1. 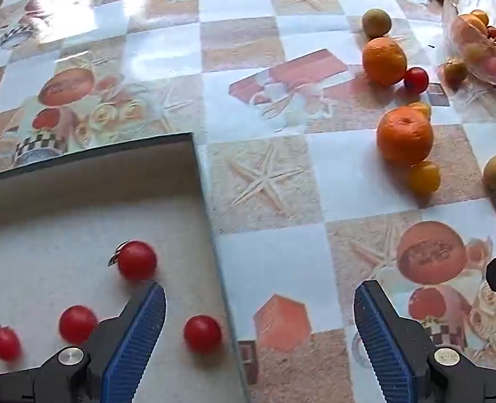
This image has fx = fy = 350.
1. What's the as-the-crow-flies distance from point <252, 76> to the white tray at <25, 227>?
195 millimetres or so.
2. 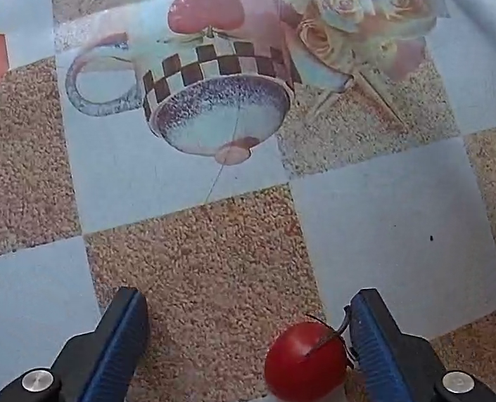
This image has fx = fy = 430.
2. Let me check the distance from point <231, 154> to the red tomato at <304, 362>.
The distance is about 65 millimetres.
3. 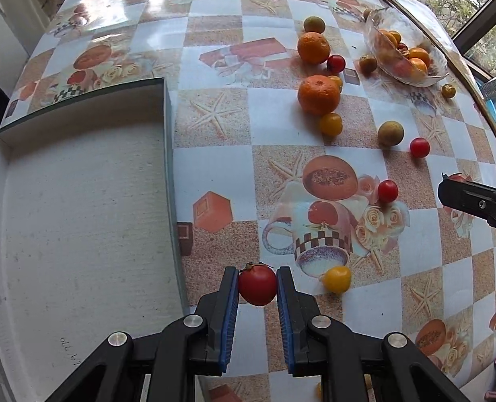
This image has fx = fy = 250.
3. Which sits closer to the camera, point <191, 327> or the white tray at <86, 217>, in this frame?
Closer: point <191, 327>
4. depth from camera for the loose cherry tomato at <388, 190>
The depth is 193 millimetres.
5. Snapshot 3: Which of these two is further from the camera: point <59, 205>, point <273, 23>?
Probably point <273, 23>.
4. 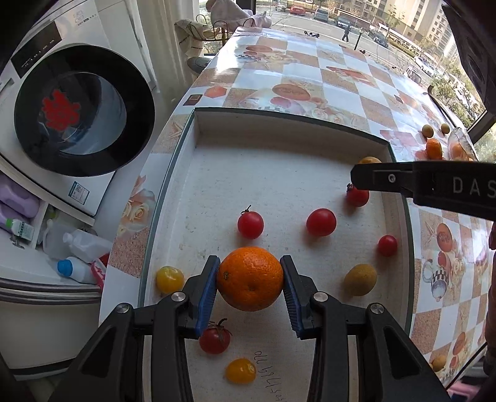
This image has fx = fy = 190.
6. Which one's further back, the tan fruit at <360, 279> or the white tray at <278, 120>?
the white tray
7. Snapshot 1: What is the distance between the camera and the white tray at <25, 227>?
Looks like 204 millimetres.
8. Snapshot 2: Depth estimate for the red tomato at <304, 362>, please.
Its depth is about 108 millimetres.
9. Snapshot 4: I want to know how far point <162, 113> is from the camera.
Depth: 953 millimetres.
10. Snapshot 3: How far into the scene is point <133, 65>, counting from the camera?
Maybe 215 millimetres.
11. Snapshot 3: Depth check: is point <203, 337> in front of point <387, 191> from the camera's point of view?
Yes
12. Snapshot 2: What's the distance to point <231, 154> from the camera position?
About 132 millimetres.
